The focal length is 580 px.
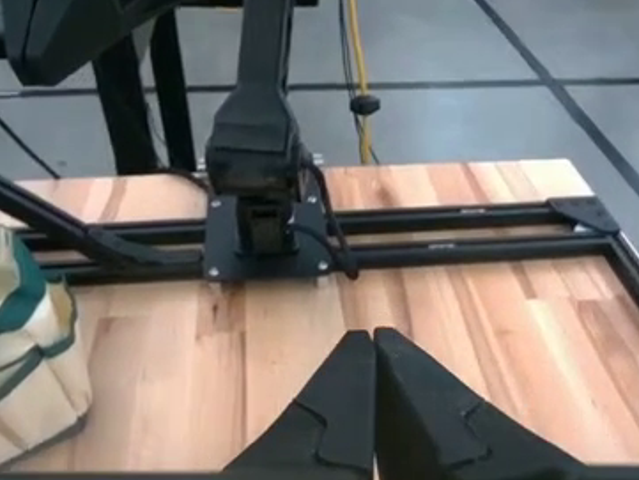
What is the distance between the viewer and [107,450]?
0.437 metres

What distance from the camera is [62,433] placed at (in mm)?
444

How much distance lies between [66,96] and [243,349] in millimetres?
2490

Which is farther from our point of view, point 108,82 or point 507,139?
point 507,139

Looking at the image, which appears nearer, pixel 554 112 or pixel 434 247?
pixel 434 247

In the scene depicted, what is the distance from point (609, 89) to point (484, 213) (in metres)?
2.627

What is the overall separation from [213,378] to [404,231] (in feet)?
0.864

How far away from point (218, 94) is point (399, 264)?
2195 mm

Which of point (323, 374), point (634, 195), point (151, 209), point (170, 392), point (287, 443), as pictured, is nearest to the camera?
point (287, 443)

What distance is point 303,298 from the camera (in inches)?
22.16

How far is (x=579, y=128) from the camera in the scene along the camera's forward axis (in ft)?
8.349

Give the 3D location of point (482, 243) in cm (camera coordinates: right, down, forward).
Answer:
(17.3, 0.4, 61.3)

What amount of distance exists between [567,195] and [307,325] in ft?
1.199

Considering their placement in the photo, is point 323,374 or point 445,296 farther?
point 445,296

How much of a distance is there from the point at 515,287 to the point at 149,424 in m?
0.372

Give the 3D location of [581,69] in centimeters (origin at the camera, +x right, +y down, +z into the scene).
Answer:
(135.1, -87.4, 297.9)

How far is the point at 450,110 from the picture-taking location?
2644 millimetres

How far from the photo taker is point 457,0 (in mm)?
3673

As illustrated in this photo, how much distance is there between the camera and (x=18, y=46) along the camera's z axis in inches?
5.89

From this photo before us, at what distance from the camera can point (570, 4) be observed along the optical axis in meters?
3.658

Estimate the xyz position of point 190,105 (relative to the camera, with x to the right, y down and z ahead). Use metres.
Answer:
(-0.565, -0.585, 2.523)

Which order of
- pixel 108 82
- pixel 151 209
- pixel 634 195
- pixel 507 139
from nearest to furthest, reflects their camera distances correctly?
pixel 151 209
pixel 108 82
pixel 634 195
pixel 507 139

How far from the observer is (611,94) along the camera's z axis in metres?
2.793
